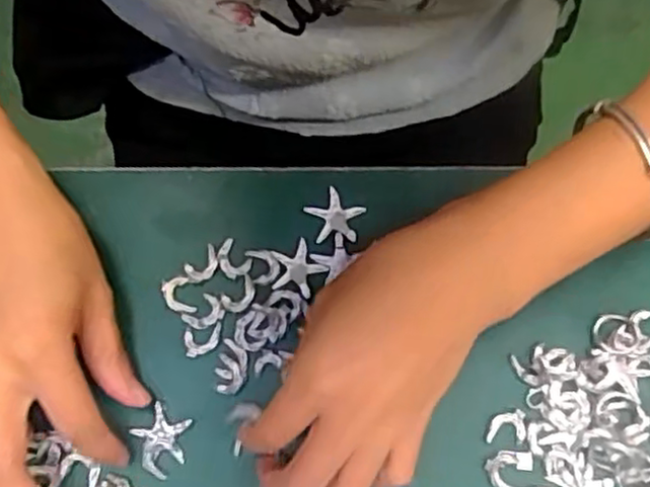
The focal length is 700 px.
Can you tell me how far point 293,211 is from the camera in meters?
0.350

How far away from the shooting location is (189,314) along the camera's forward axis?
0.341 m

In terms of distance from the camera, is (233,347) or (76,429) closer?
(76,429)

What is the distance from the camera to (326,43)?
36.0cm

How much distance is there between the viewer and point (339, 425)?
27.3 cm

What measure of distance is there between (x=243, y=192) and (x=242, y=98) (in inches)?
4.54

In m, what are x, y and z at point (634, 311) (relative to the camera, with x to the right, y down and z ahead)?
(0.150, 0.033, 0.336)

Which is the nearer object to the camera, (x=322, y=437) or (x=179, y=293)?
(x=322, y=437)

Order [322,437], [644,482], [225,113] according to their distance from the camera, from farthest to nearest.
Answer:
[225,113]
[644,482]
[322,437]

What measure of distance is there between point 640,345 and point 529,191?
101 mm

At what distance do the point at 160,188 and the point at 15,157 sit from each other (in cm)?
7.0

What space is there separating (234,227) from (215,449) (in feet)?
0.349

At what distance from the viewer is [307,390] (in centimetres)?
26.8

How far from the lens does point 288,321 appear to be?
0.338 metres

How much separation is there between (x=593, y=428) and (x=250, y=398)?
0.159m

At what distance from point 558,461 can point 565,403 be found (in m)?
0.026

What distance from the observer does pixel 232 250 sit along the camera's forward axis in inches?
13.64

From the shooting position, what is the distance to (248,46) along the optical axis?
13.07 inches

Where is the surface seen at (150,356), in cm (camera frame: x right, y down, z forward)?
(-8.3, 5.4, 33.5)

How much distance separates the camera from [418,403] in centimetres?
28.5

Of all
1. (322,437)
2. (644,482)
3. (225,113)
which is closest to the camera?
(322,437)

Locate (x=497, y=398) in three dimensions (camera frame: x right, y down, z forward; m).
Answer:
(0.082, 0.074, 0.333)
